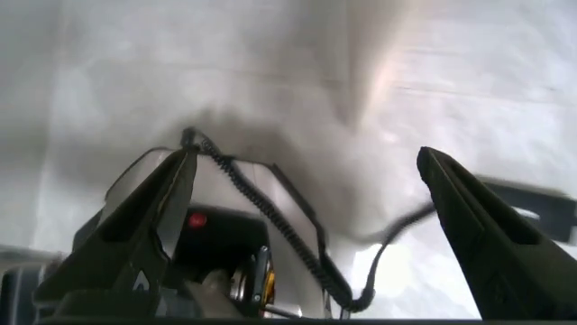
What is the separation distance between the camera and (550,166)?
60.5 centimetres

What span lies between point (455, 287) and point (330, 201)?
328 mm

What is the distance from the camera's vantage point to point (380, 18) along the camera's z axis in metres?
0.69

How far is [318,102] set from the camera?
71.1 cm

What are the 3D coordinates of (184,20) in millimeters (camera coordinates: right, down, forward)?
(-276, -380, 786)

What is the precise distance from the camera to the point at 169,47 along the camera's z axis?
797 mm

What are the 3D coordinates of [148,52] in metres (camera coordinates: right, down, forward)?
(-0.384, -0.302, 0.810)

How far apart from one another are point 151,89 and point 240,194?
0.50m

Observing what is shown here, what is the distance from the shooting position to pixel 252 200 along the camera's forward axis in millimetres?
494

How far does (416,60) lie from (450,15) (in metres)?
0.12

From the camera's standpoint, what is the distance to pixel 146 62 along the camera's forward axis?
2.658 feet

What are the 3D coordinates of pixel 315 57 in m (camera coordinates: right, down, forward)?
(0.068, -0.256, 0.720)

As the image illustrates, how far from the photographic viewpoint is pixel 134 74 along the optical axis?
2.684ft

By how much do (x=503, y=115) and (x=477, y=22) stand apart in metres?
0.21

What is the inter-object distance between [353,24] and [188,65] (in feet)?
1.43

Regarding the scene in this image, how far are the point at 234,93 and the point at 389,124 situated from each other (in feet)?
1.27

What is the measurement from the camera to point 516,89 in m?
0.62

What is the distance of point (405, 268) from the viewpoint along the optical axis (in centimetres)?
66.5
